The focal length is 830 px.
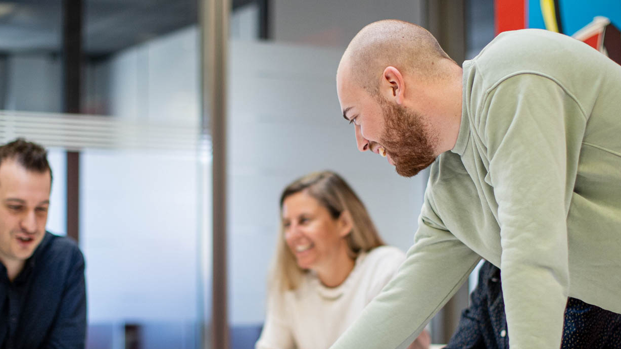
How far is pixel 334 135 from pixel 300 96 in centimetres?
27

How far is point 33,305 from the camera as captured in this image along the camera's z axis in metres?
2.70

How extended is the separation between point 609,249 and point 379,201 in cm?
293

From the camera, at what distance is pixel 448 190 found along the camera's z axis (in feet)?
5.80

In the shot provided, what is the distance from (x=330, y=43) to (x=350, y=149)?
0.60m

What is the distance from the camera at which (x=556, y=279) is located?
4.34 feet

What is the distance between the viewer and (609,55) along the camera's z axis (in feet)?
10.7

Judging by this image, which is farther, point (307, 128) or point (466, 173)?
point (307, 128)

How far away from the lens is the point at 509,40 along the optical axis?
1496 millimetres

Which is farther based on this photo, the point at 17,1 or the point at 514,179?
the point at 17,1

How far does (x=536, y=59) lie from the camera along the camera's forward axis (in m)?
1.44

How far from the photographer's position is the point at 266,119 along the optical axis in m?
4.29

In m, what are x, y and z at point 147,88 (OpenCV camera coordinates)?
(-0.82, -0.43, 4.20)

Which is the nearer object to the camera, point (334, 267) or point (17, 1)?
point (334, 267)

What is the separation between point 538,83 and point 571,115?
99mm

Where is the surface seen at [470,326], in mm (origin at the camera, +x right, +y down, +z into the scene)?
(469, 444, 2413)

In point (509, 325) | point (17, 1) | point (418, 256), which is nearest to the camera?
point (509, 325)

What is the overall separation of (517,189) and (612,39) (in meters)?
2.17

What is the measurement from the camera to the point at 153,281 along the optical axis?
410 centimetres

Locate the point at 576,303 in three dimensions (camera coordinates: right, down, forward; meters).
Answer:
(0.65, 0.31, 2.00)

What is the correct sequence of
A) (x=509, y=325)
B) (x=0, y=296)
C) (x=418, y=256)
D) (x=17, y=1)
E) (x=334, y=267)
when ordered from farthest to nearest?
(x=17, y=1)
(x=334, y=267)
(x=0, y=296)
(x=418, y=256)
(x=509, y=325)

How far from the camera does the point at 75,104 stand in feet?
13.2

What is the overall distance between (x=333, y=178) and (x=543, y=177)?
198 centimetres
